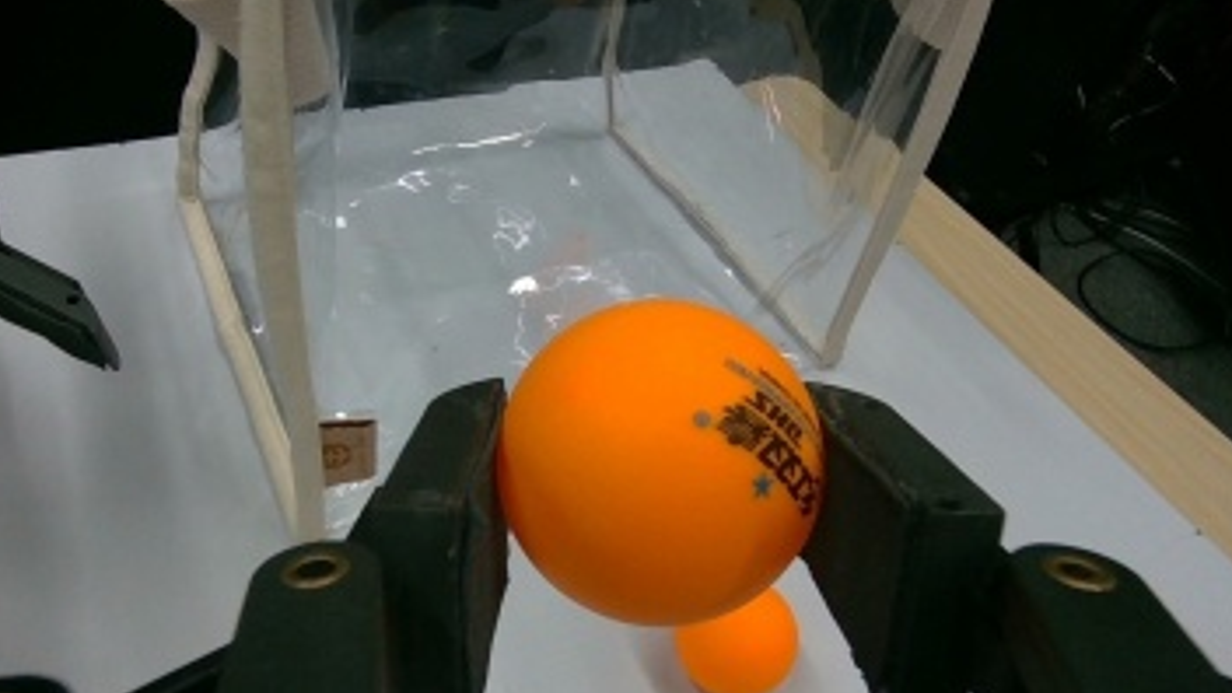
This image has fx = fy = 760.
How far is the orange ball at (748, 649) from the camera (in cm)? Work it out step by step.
Real span ~ 3.7 cm
Opposite edges: (691, 675), (797, 628)
Apparent span = sqrt((797 - 691)**2 + (675 - 628)**2) = 116 px
Distance = focal length * real span / apparent span = 760 * 3.7 / 116 = 24.2 cm
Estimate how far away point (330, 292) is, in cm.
34.5
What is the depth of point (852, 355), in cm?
36.8
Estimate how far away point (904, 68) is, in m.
0.27
